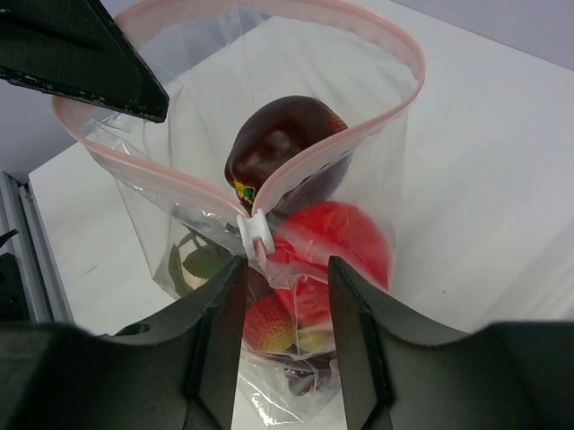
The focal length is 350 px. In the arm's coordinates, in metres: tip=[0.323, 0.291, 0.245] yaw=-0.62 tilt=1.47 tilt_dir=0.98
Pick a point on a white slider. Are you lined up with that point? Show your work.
White slider: at (253, 235)
Going straight down, the gripper lands at: (308, 306)
Error right in the image ≈ -0.007 m
Error up in the image ≈ 0.001 m
Image right, in the arm's axes = (cos(yaw), sin(yaw)) = (cos(-0.62), sin(-0.62)) = (0.814, -0.581)
Image up, in the arm's axes = (-sin(yaw), cos(yaw)) = (0.581, 0.814)
Move = error right × image right + error up × image up = -0.007 × (0.814, -0.581) + 0.001 × (0.581, 0.814) = (-0.005, 0.005) m
Goal = tip + move = (0.323, 0.291) + (-0.005, 0.005) = (0.318, 0.296) m
Distance to move = √((-0.005)² + 0.005²) = 0.007 m
Lined up (within 0.02 m)? 0.007 < 0.02, so yes
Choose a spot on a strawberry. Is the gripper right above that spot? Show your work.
Strawberry: at (270, 325)
Going straight down, the gripper lands at: (308, 306)
Error right in the image ≈ -0.029 m
Error up in the image ≈ -0.001 m
Image right, in the arm's axes = (cos(yaw), sin(yaw)) = (cos(-0.62), sin(-0.62)) = (0.814, -0.581)
Image up, in the arm's axes = (-sin(yaw), cos(yaw)) = (0.581, 0.814)
Move = error right × image right + error up × image up = -0.029 × (0.814, -0.581) + (-0.001) × (0.581, 0.814) = (-0.024, 0.016) m
Goal = tip + move = (0.323, 0.291) + (-0.024, 0.016) = (0.299, 0.307) m
Distance to move = √((-0.024)² + 0.016²) = 0.029 m
Lined up (within 0.02 m)? 0.029 ≥ 0.02, so no
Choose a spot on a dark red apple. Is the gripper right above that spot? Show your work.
Dark red apple: at (282, 144)
Going straight down, the gripper lands at: (308, 306)
Error right in the image ≈ -0.004 m
Error up in the image ≈ 0.077 m
Image right, in the arm's axes = (cos(yaw), sin(yaw)) = (cos(-0.62), sin(-0.62)) = (0.814, -0.581)
Image up, in the arm's axes = (-sin(yaw), cos(yaw)) = (0.581, 0.814)
Move = error right × image right + error up × image up = -0.004 × (0.814, -0.581) + 0.077 × (0.581, 0.814) = (0.041, 0.065) m
Goal = tip + move = (0.323, 0.291) + (0.041, 0.065) = (0.364, 0.356) m
Distance to move = √(0.041² + 0.065²) = 0.077 m
Lined up (within 0.02 m)? 0.077 ≥ 0.02, so no
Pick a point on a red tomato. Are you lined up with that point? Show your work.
Red tomato: at (345, 236)
Going straight down, the gripper lands at: (308, 306)
Error right in the image ≈ 0.024 m
Error up in the image ≈ 0.035 m
Image right, in the arm's axes = (cos(yaw), sin(yaw)) = (cos(-0.62), sin(-0.62)) = (0.814, -0.581)
Image up, in the arm's axes = (-sin(yaw), cos(yaw)) = (0.581, 0.814)
Move = error right × image right + error up × image up = 0.024 × (0.814, -0.581) + 0.035 × (0.581, 0.814) = (0.040, 0.015) m
Goal = tip + move = (0.323, 0.291) + (0.040, 0.015) = (0.363, 0.306) m
Distance to move = √(0.040² + 0.015²) = 0.043 m
Lined up (within 0.02 m)? 0.043 ≥ 0.02, so no
